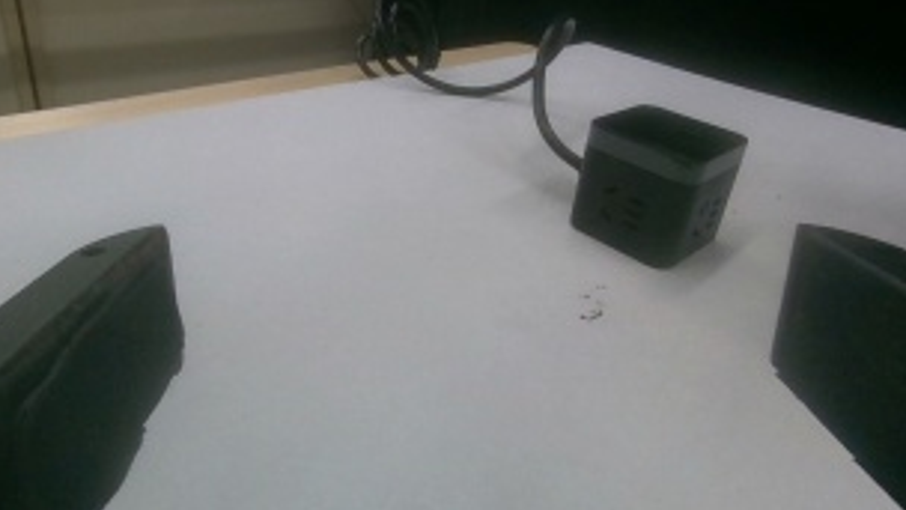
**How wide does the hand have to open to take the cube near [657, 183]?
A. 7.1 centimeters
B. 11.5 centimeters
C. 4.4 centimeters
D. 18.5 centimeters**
A.

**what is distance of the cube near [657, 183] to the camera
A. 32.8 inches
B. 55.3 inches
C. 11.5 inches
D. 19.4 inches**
C.

